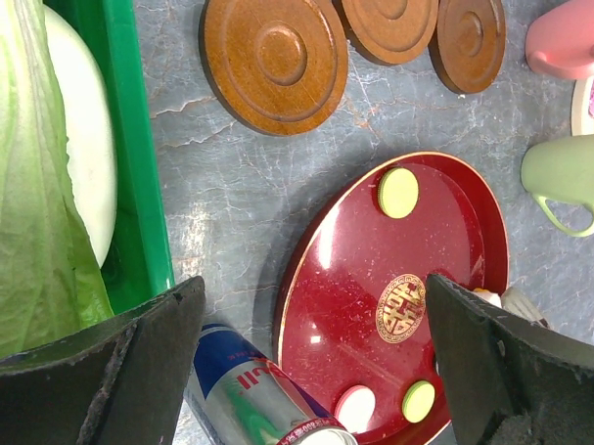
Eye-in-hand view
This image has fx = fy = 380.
Query: is the green mug at pixel 579,170 down or up from the drink can at pixel 264,424 in the photo? one word answer
Result: up
Query: Is the drink can at pixel 264,424 on the right-hand or left-hand side of the green mug at pixel 579,170 in this picture?
Result: left
Query: quick depth q: does the green mug at pixel 579,170 need to go farther from the cam or closer to the cam to get to the drink can at pixel 264,424?
Result: closer
